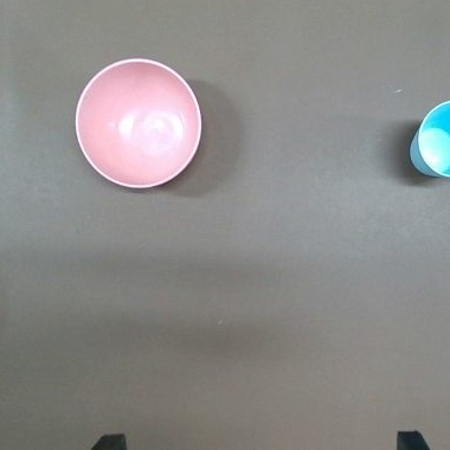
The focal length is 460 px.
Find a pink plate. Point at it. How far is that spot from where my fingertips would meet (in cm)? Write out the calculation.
Where the fingertips would meet: at (264, 438), depth ≈ 16.4 cm
Pink plate: at (137, 113), depth ≈ 53.0 cm
Forward = object depth − fingertip depth = 53.0 − 16.4 = 36.6 cm
Right of the fingertips ≈ -17.1 cm
Down from the fingertips ≈ -24.4 cm
Total distance = √(forward² + right² + down²) = √(36.6² + (-17.1)² + (-24.4)²) = 47.2 cm
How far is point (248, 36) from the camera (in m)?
0.53
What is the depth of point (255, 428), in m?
0.57
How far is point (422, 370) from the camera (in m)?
0.56
